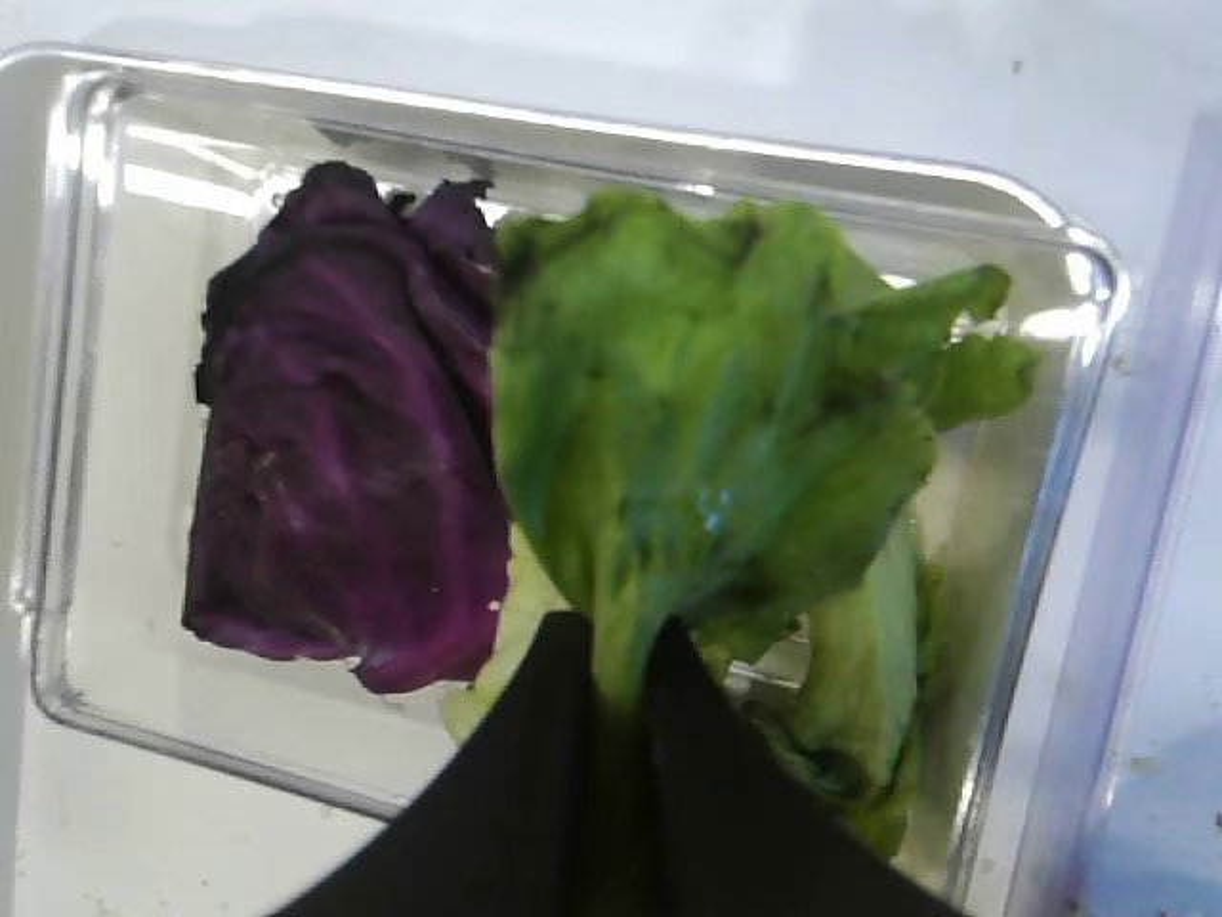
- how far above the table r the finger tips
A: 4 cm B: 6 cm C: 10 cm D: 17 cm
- C
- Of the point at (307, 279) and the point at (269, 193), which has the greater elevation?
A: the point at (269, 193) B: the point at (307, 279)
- B
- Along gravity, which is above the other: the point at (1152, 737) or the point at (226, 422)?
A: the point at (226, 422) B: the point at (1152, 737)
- A
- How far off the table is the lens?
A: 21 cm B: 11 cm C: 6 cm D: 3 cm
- A
